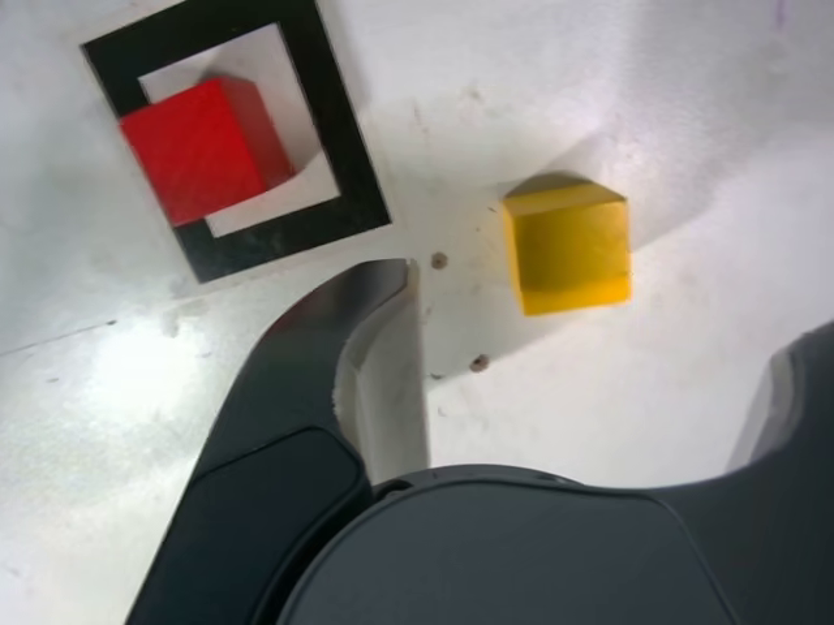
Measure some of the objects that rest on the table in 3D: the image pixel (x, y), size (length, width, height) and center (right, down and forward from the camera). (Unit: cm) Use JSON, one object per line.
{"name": "yellow cube", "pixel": [568, 248], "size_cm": [4.2, 4.0, 4.1], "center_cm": [5.6, -2.8, 20.1]}

